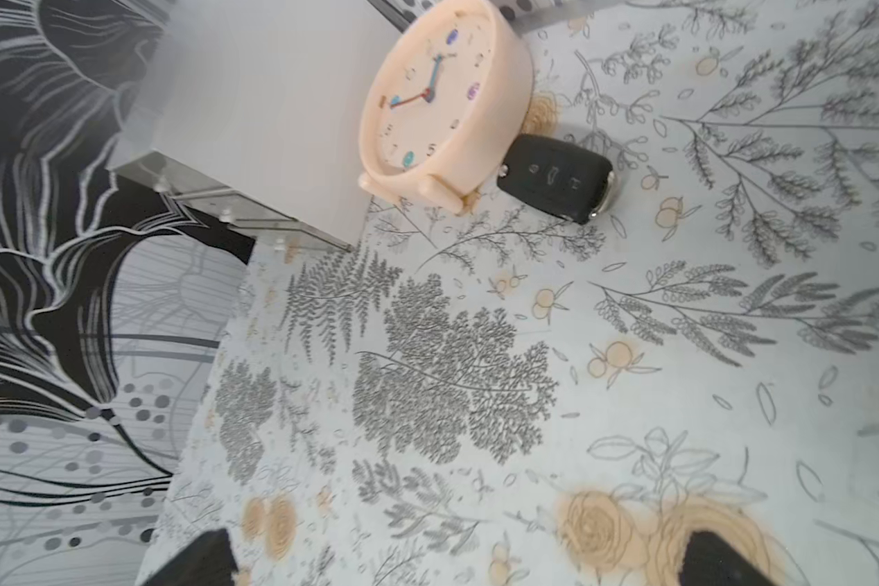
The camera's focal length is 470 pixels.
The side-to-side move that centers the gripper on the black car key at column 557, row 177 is 0.05 metres right.
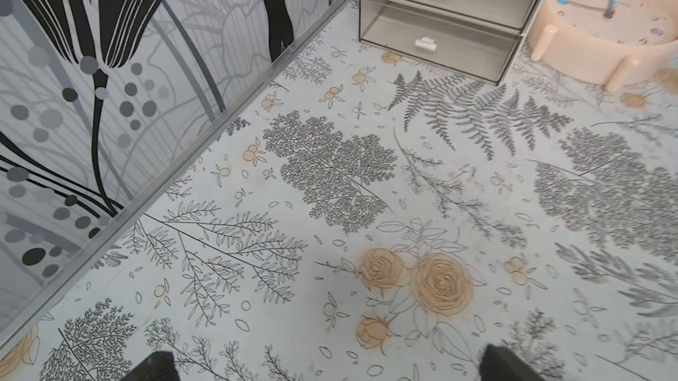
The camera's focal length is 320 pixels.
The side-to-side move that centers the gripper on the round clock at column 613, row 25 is 0.27 metres right.
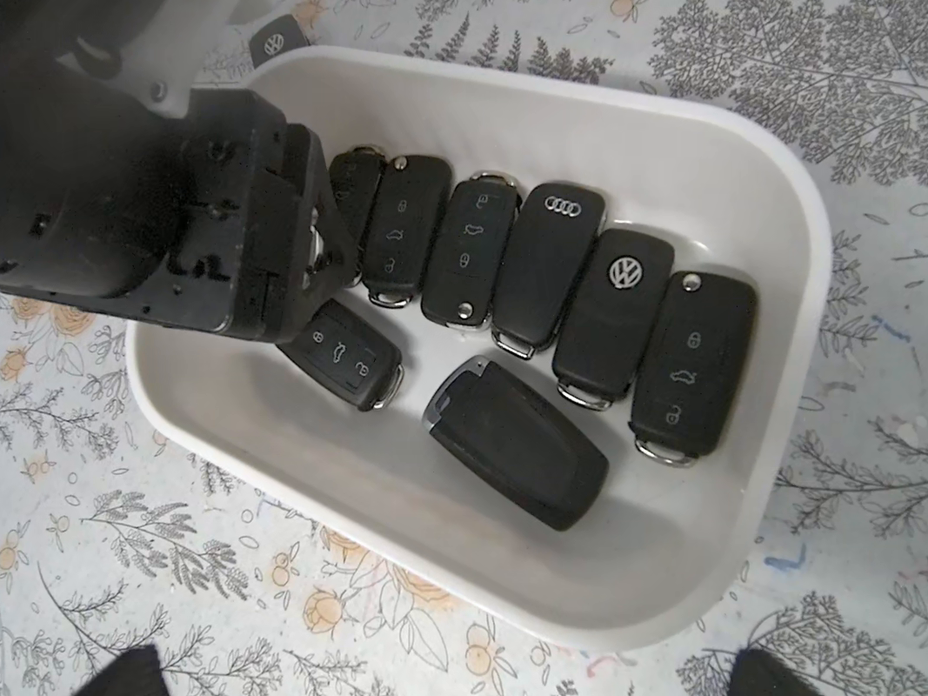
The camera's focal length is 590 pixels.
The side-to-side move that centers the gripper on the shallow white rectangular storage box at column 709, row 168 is 0.09 metres right.
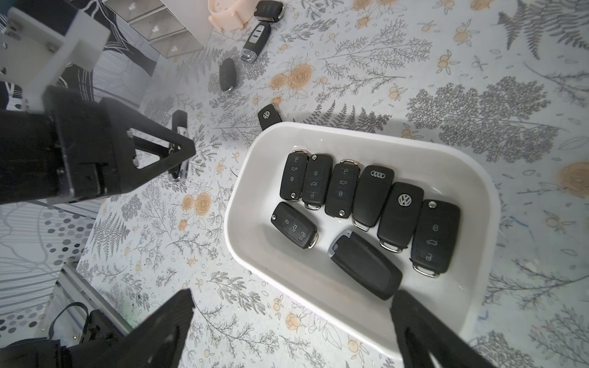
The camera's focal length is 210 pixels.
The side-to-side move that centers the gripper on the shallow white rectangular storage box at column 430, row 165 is 0.13 metres right.
